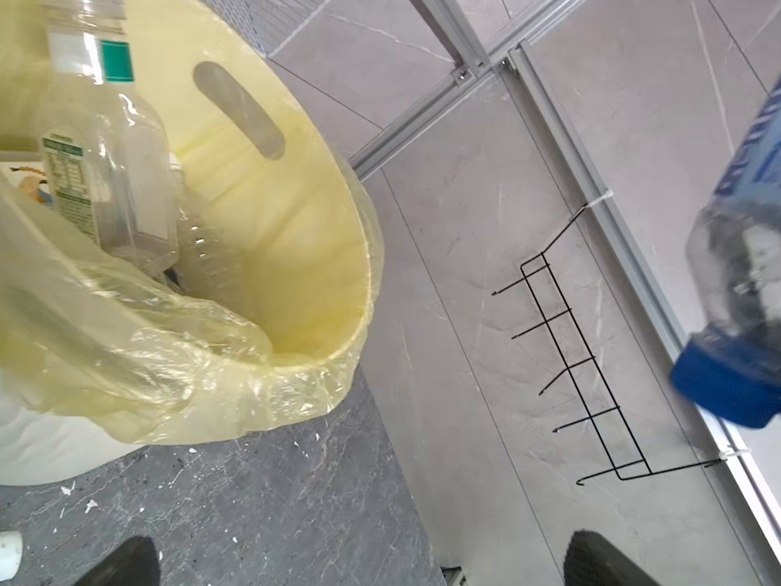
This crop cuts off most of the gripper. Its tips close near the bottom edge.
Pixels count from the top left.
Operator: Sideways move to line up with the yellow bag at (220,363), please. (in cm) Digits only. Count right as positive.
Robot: -6
